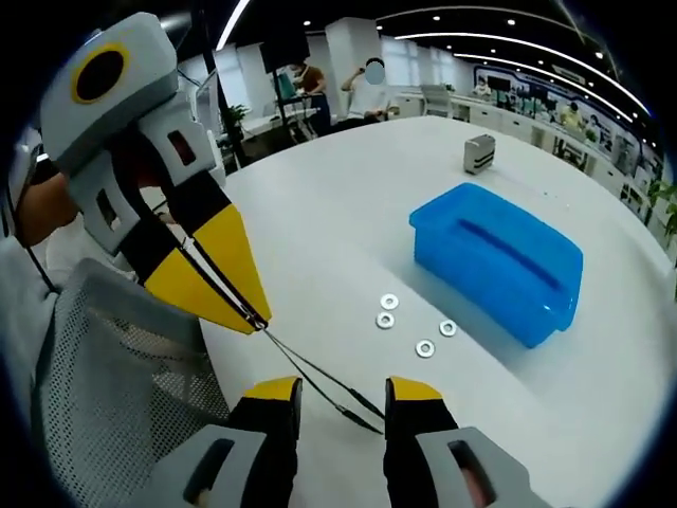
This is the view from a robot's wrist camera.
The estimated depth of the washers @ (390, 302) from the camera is 19.9 centimetres.
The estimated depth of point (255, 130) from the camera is 168.0 centimetres.
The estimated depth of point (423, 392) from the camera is 8.3 centimetres.
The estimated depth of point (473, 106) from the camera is 158.1 centimetres.
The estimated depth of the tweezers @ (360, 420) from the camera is 13.2 centimetres.
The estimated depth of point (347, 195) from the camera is 34.7 centimetres.
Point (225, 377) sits 16.6 centimetres from the camera.
